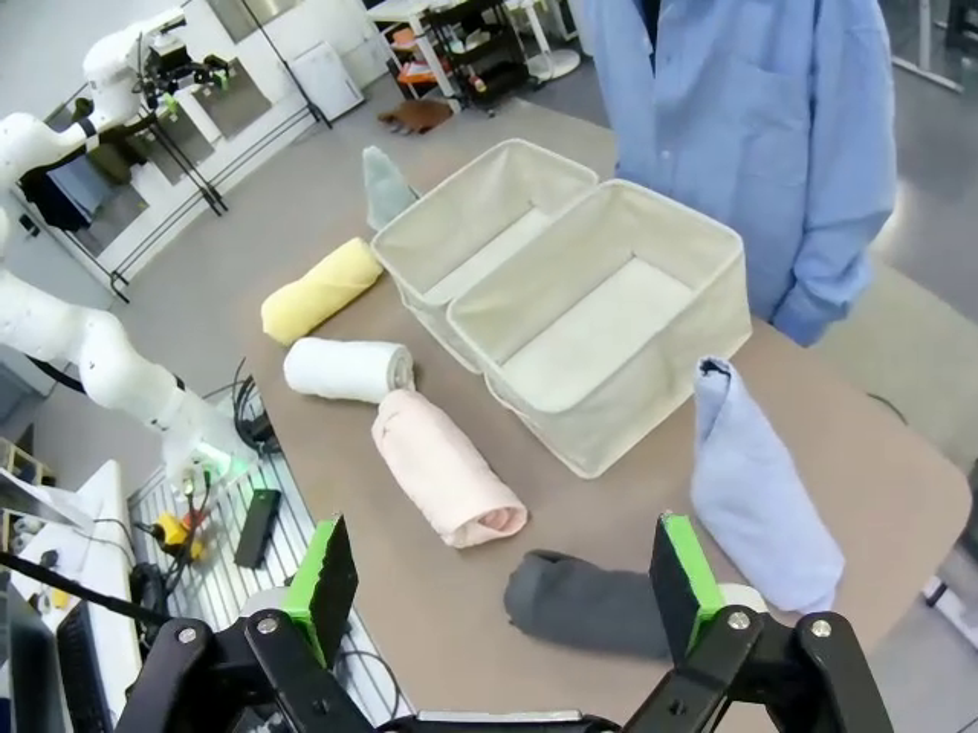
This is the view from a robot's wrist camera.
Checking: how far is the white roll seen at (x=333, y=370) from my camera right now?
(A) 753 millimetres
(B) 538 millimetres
(A) 753 millimetres

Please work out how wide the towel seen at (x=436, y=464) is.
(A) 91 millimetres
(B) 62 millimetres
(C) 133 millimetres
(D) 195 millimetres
(A) 91 millimetres

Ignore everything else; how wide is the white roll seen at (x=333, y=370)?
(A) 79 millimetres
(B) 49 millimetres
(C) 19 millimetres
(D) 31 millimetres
(A) 79 millimetres

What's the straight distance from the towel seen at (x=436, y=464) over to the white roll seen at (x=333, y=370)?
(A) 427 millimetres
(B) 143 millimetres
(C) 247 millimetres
(C) 247 millimetres

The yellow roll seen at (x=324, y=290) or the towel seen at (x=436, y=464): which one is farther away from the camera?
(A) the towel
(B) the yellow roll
(B) the yellow roll

